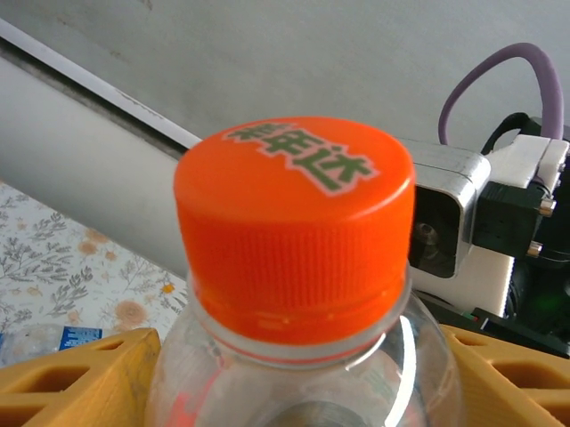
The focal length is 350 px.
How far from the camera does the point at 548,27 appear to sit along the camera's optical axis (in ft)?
1.743

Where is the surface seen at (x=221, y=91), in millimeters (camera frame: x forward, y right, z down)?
(610, -104, -214)

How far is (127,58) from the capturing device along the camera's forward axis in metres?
0.598

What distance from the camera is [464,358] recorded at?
7.1cm

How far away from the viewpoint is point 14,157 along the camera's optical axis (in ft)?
2.295

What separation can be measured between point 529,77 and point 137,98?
0.664m

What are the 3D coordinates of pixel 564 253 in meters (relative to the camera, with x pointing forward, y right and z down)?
(0.168, 0.137, 0.019)

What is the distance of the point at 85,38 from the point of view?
0.589 m

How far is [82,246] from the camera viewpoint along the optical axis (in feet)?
1.881

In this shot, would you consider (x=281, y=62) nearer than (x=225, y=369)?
No

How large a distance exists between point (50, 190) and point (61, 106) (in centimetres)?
18.4

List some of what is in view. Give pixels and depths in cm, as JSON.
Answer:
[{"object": "cap", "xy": [294, 231], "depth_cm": 4.4}]

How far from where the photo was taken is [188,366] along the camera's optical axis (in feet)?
0.232

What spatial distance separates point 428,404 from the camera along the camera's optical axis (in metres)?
0.065

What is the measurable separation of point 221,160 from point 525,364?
72 millimetres

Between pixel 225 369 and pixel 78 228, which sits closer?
pixel 225 369

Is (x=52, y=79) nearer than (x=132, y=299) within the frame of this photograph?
No

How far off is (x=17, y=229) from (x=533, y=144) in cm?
64.3
